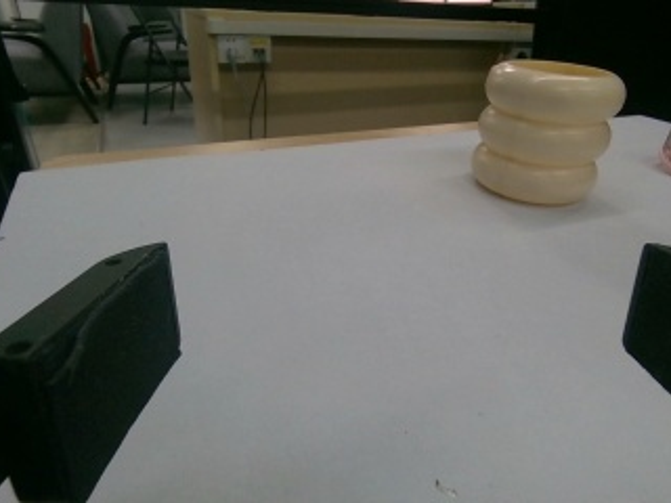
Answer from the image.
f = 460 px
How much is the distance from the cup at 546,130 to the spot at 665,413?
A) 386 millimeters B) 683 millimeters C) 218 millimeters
C)
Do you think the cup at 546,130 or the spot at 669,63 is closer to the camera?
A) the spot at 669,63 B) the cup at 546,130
B)
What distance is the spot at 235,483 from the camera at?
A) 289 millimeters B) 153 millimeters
B)
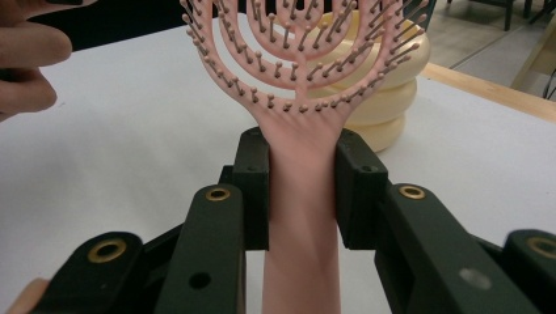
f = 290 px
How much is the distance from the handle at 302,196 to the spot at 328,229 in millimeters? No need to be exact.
13 millimeters
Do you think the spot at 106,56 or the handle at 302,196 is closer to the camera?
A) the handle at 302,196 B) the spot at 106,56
A)
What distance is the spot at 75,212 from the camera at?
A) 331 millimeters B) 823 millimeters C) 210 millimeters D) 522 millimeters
C)
